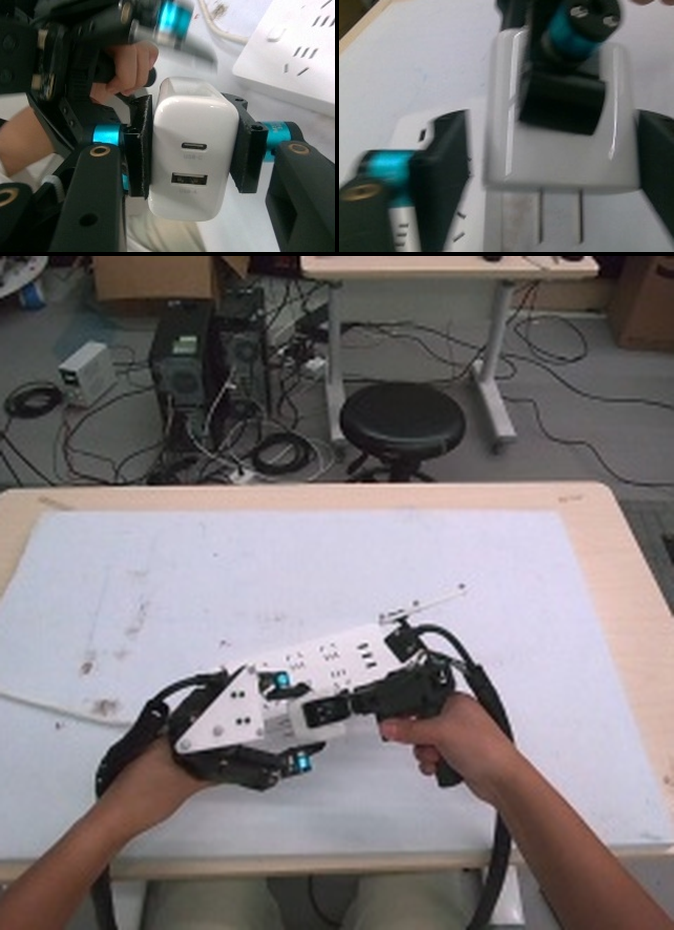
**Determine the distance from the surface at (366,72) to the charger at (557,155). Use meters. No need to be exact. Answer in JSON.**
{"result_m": 0.40}

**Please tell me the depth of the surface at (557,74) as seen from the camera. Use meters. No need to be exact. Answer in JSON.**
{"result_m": 0.08}

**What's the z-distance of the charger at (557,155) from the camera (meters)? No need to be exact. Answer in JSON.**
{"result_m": 0.09}

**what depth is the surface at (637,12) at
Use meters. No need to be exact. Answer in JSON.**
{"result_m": 0.32}

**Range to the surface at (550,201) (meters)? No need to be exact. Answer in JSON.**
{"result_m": 0.21}

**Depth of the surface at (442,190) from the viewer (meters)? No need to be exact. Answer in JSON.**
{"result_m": 0.08}

